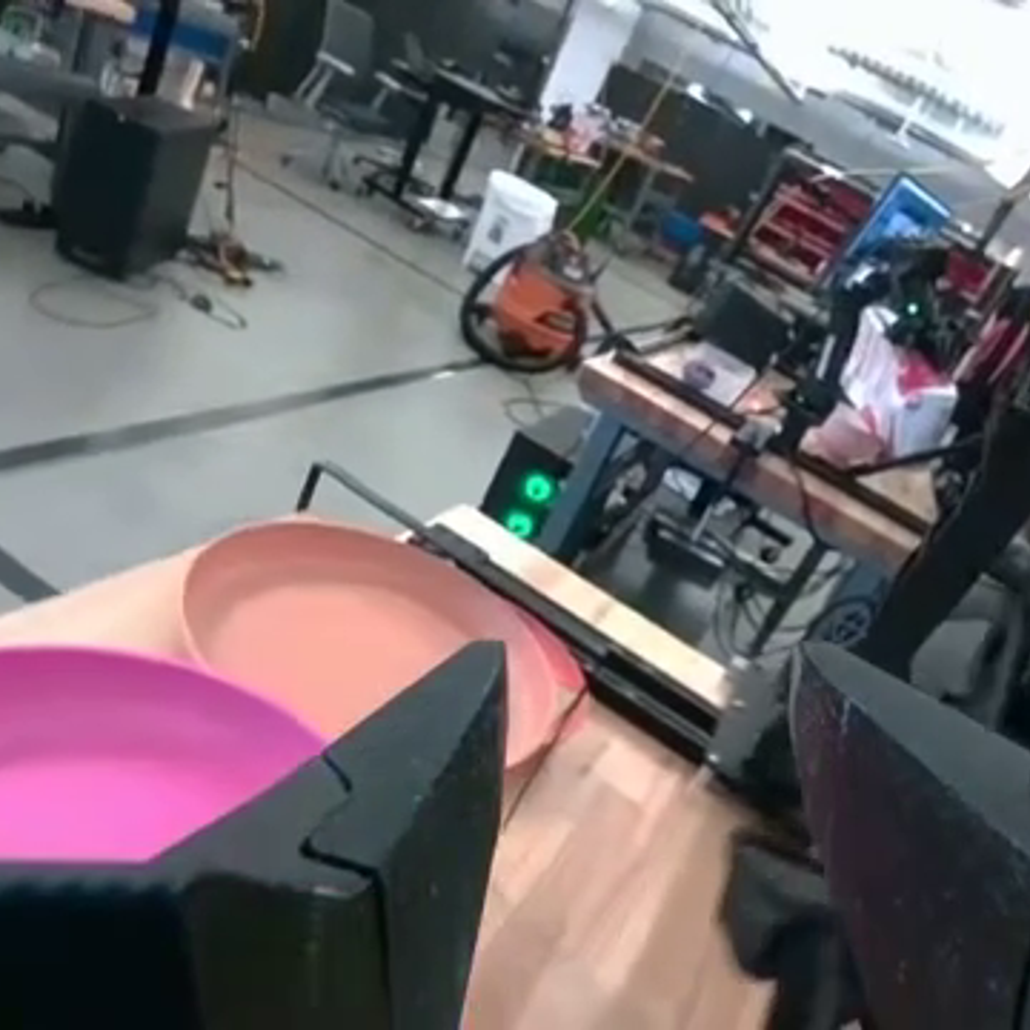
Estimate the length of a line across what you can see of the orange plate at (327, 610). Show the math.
Actual size ≈ 19.3 cm
Edges: (183, 588), (565, 697)
Apparent size = √((565 - 183)² + (697 - 588)²) = 397 px
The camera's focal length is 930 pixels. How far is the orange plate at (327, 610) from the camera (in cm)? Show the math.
Distance from the camera = focal length · actual size / apparent size = 930 · 19.3 / 397 = 45.2 cm
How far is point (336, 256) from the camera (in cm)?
471.6
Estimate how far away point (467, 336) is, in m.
4.534
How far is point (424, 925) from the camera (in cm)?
6.7
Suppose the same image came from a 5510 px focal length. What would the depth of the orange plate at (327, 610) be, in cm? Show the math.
Distance from the camera = focal length · actual size / apparent size = 5510 · 19.3 / 397 = 267.9 cm
